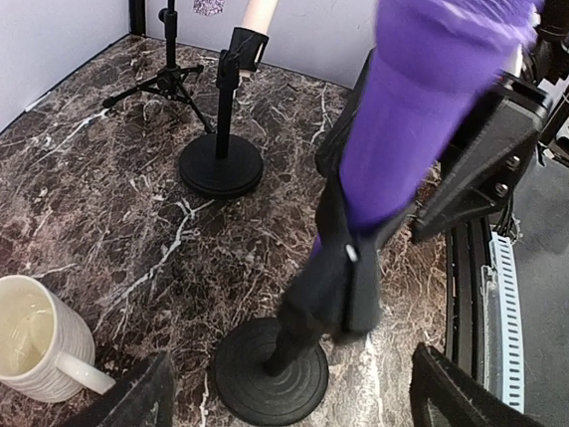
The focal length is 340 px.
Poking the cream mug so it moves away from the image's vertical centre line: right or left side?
Right.
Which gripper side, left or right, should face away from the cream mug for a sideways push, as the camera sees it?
Right.
